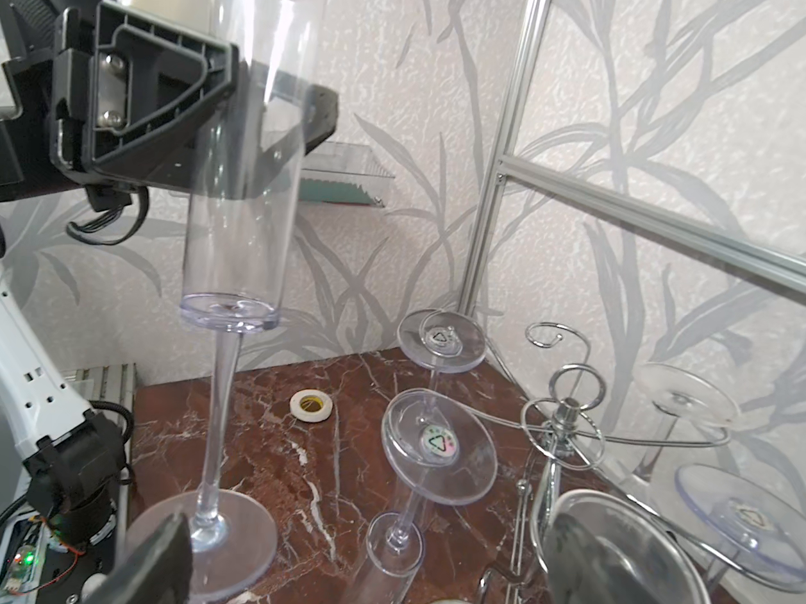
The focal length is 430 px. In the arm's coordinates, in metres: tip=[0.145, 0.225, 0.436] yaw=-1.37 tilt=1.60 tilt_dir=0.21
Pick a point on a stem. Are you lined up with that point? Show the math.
Stem: pixel (206, 526)
Spot straight below the gripper: below the picture
Error right in the picture ~ -0.063 m
Error up in the picture ~ 0.086 m
Picture right, in the arm's axes = (cos(yaw), sin(yaw)) = (cos(-1.37), sin(-1.37)) = (0.199, -0.980)
Picture up, in the arm's axes = (-sin(yaw), cos(yaw)) = (0.980, 0.199)
Move = error right * picture right + error up * picture up = -0.063 * (0.199, -0.980) + 0.086 * (0.980, 0.199) = (0.072, 0.079) m
New position = tip + move = (0.145, 0.225) + (0.072, 0.079) = (0.217, 0.304) m
Length of the move = sqrt(0.072**2 + 0.079**2) = 0.107 m
Lined up (within 0.02 m)? 0.107 >= 0.02, so no
